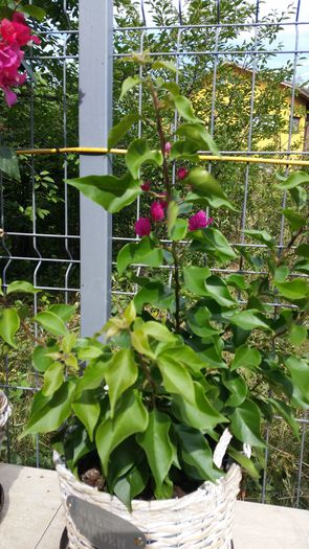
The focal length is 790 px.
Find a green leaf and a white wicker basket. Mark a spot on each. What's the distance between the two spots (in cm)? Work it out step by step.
Green leaf: pixel (120, 427), depth: about 85.2 cm
White wicker basket: pixel (163, 515), depth: about 90.7 cm
Difference across the image: about 12.1 cm
Depth difference = 90.7 - 85.2 = 5.5 cm
Straight-line distance = sqrt(difference across the image^2 + depth difference^2) = sqrt(12.1^2 + 5.5^2) = 13.3 cm
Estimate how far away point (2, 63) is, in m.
1.152
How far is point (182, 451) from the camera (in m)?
0.928
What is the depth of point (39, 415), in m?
0.933
